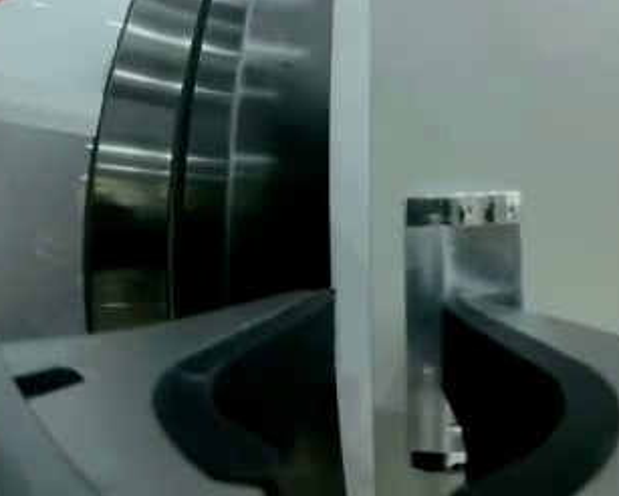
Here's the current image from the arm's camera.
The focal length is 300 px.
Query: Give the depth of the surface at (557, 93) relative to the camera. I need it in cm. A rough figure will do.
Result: It's 7 cm away.
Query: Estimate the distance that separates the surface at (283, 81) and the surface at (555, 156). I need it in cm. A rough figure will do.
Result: Around 18 cm.
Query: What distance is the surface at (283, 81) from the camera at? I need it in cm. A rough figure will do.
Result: Somewhere near 19 cm.
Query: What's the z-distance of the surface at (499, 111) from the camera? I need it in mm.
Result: Approximately 82 mm.
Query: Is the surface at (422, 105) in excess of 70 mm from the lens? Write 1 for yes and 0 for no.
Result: 1
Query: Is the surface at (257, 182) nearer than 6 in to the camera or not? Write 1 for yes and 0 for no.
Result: 0
